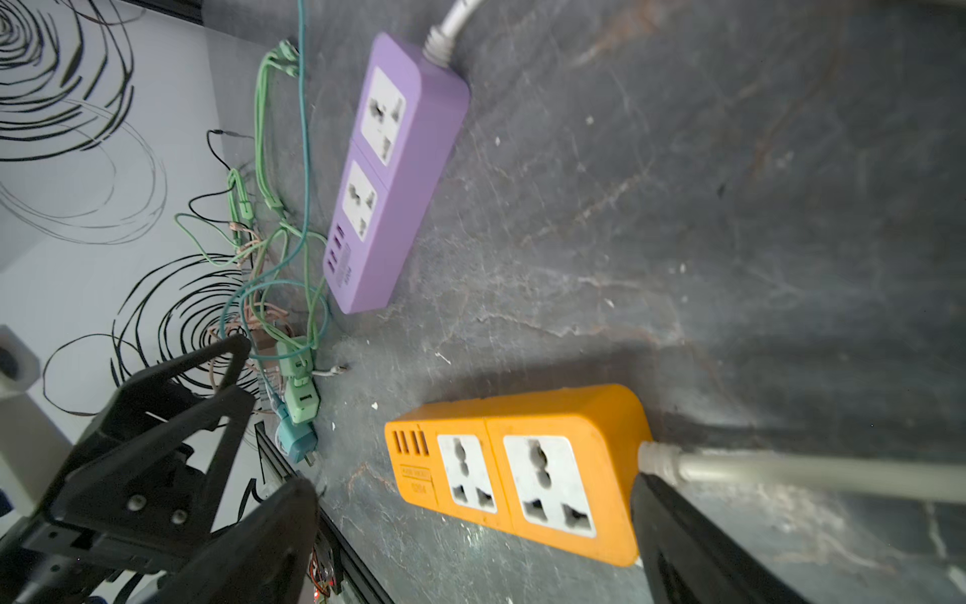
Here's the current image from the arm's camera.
If the items were numbered upward starting from the bottom of the picture, which of the orange power strip at (x=525, y=464) or the purple power strip at (x=414, y=103) gets the smaller number? the orange power strip
If this photo were flipped upside down, would the purple power strip at (x=414, y=103) appear below the orange power strip at (x=525, y=464)? yes
